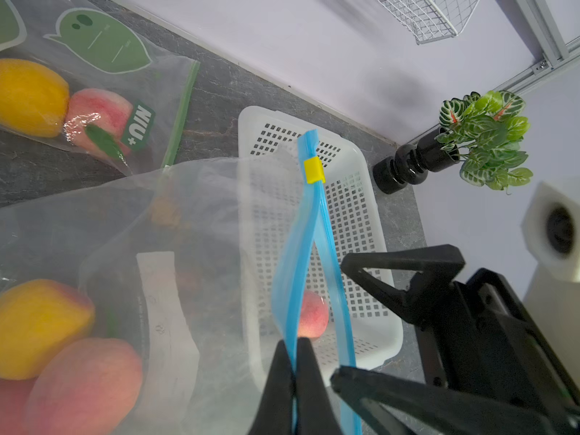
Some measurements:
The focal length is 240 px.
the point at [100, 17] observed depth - 0.326 meters
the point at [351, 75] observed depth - 0.602 meters
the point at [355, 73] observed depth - 0.597 meters
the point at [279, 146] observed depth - 0.434 meters
